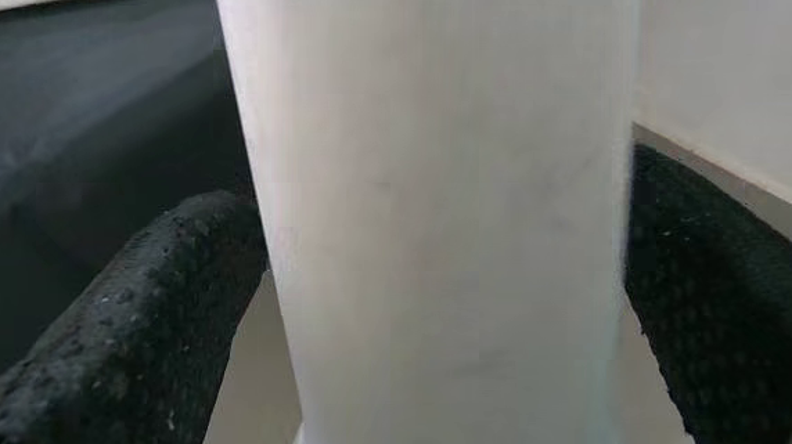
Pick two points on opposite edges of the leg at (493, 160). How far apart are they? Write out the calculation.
Actual size ≈ 4.9 cm
Opposite edges: (251, 160), (629, 160)
Apparent size = 629 − 251 = 378 px
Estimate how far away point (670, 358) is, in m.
0.074
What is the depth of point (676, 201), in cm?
7.4
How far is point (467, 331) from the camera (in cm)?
6.5
